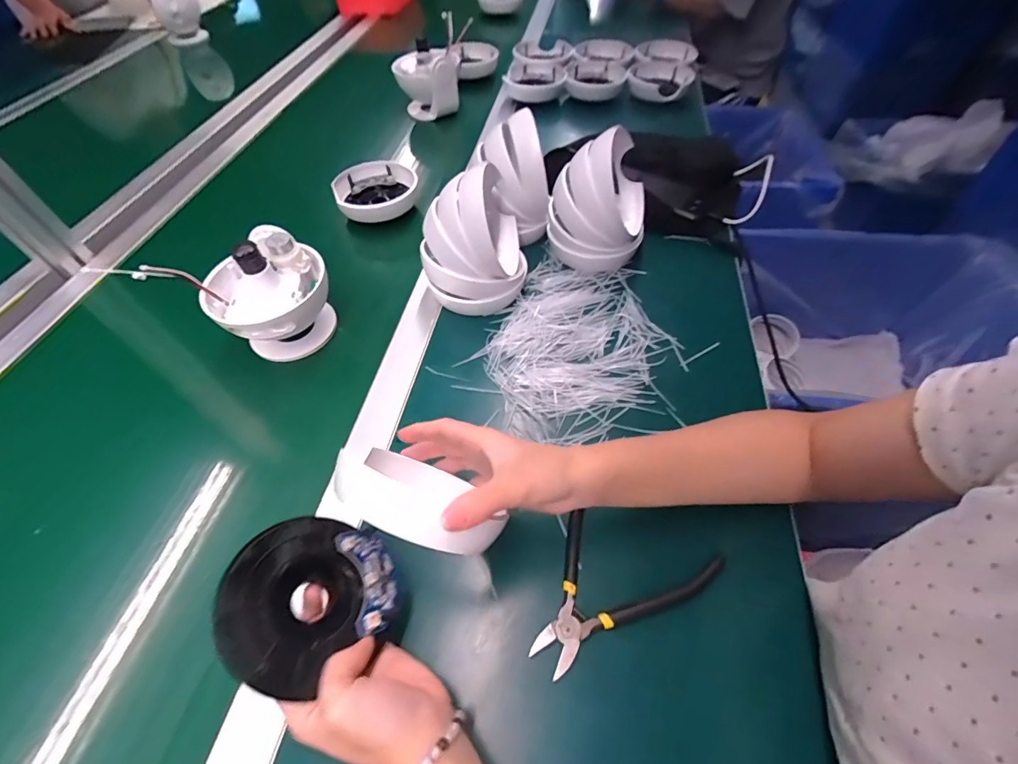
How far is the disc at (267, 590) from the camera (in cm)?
27.2
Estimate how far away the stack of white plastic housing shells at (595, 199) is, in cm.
51.3
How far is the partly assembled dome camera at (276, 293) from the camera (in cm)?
45.3
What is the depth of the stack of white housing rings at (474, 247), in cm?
47.7
